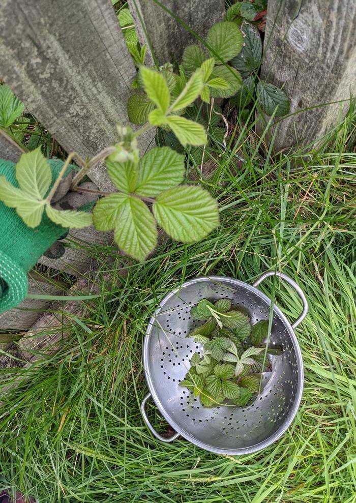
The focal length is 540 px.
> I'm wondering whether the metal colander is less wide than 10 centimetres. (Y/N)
N
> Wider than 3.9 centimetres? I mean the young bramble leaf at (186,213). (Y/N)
Y
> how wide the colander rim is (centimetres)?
24.6 centimetres
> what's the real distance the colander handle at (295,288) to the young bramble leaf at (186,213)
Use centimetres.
27.2 centimetres
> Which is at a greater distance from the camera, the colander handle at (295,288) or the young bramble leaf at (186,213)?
The colander handle
